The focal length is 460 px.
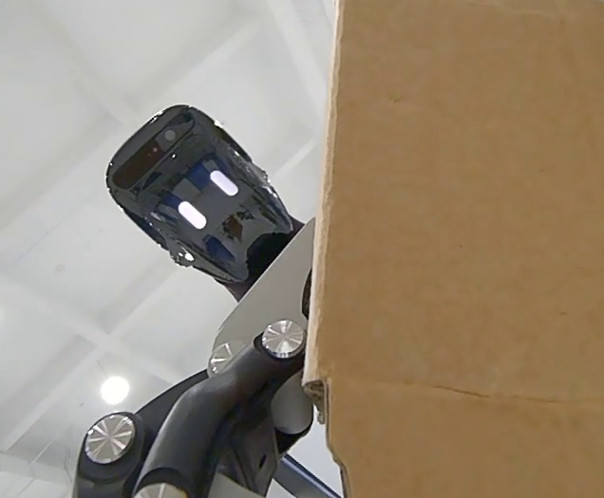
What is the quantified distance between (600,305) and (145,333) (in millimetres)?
4780

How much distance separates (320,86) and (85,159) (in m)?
1.861

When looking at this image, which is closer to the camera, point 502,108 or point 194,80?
point 502,108

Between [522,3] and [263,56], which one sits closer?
[522,3]

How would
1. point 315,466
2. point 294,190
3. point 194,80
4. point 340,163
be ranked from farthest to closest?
point 294,190 → point 194,80 → point 315,466 → point 340,163

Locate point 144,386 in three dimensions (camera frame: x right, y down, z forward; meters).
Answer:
(-1.560, 1.338, 4.809)

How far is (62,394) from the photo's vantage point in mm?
4441

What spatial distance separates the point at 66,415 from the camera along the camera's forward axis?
15.008 ft

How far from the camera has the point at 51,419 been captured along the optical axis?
4.515 metres

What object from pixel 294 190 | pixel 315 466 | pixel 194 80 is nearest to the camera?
pixel 315 466

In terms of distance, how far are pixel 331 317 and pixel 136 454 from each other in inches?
1.64

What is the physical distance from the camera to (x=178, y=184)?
528mm

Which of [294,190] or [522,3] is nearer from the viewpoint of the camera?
[522,3]

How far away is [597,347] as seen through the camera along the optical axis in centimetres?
5.9

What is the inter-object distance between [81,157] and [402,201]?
385.2cm

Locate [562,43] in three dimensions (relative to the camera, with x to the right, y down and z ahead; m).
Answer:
(0.049, -0.039, 0.078)

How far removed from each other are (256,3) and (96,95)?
1351mm

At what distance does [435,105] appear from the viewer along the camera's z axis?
0.073 meters

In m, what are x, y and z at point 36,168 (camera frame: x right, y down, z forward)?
(-1.902, -0.581, 3.388)

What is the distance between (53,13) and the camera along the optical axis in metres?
2.963

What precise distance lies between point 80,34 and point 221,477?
3.700 meters

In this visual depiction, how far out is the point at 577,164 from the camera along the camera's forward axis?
6.9 centimetres

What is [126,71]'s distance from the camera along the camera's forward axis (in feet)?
10.993
